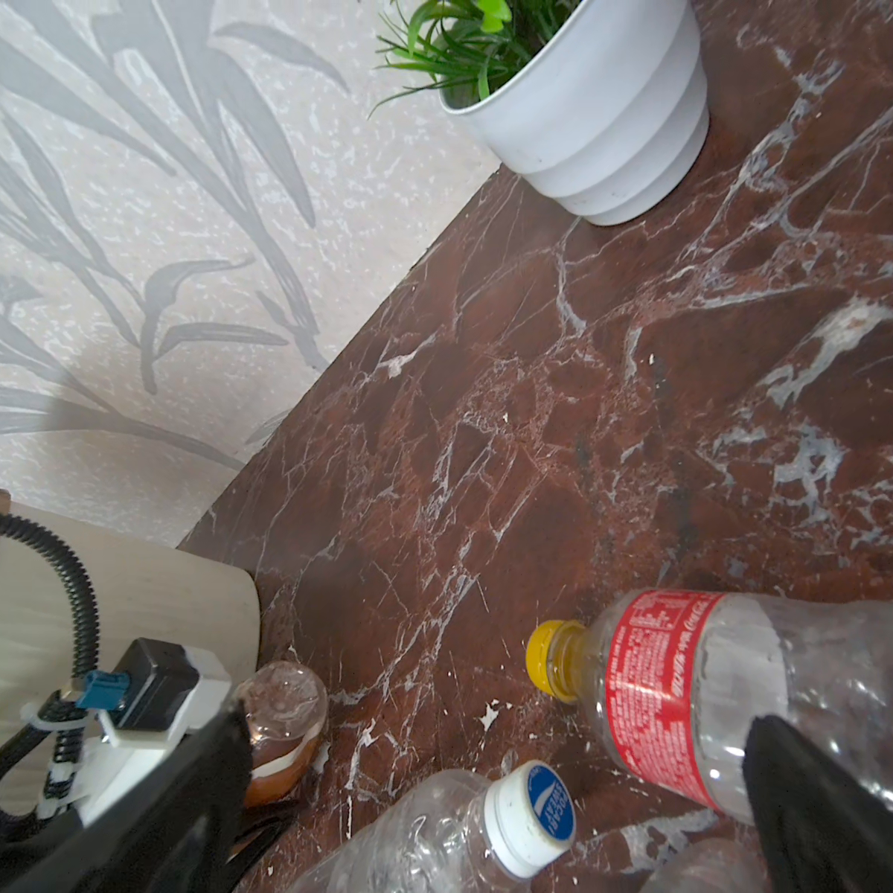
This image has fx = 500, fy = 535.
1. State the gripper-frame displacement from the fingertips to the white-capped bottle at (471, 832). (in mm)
5 mm to the left, 123 mm down and 49 mm forward.
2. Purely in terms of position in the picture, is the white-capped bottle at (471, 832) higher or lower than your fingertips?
Lower.
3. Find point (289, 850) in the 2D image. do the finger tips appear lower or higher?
Higher.
